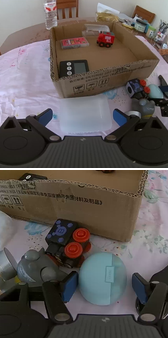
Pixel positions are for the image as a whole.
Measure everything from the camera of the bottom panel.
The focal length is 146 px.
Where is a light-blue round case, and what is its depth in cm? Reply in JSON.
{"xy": [102, 278], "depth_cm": 12.7}
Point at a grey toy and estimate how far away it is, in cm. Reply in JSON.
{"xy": [38, 267], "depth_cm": 12.8}
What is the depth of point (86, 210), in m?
0.153
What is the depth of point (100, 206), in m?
0.144
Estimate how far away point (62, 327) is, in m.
0.048
